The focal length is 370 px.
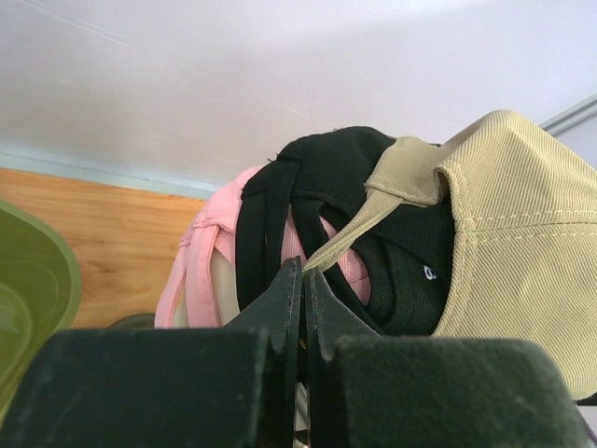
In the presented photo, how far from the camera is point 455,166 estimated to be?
13.9 cm

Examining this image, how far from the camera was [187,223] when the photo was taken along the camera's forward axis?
0.61 metres

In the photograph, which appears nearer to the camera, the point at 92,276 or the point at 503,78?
the point at 92,276

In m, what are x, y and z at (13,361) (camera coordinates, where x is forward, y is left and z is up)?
(0.382, 0.309, -0.143)

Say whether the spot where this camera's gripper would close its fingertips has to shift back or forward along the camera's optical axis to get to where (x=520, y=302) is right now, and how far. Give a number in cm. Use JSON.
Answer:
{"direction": "back", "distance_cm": 2.0}

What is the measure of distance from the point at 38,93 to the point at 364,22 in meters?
0.39

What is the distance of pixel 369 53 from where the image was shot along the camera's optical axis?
46.4 centimetres

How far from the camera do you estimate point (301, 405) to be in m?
0.11

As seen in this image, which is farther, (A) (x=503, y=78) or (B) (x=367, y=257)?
(A) (x=503, y=78)

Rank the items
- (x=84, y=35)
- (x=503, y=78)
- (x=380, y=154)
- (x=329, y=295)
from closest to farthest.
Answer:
(x=329, y=295) < (x=380, y=154) < (x=84, y=35) < (x=503, y=78)

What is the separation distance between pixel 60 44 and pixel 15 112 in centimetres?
12.8

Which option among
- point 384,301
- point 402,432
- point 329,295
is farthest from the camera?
point 384,301

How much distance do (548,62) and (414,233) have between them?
579 millimetres

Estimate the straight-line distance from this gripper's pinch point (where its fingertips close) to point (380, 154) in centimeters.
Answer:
6.4

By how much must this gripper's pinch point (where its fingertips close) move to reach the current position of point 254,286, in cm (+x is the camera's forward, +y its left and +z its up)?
(0.0, 2.0, -0.6)

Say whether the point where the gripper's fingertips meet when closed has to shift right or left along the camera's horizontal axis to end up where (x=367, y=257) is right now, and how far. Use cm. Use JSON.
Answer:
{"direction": "right", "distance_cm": 2.6}

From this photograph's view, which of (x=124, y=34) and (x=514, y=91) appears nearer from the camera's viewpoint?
(x=124, y=34)

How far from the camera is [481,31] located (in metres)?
0.47

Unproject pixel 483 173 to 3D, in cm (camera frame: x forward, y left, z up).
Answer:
(13.9, -6.9, 2.1)

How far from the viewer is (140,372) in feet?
0.10

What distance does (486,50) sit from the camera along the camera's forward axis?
1.641 ft

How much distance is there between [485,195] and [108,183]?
559 millimetres

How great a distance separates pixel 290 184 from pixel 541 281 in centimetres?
10.2

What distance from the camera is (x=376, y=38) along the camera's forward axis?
1.458ft

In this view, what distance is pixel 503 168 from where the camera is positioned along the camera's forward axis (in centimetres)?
13.9

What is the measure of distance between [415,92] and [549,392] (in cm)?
58.6

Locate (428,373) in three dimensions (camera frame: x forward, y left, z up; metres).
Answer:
(0.032, -0.011, -0.013)
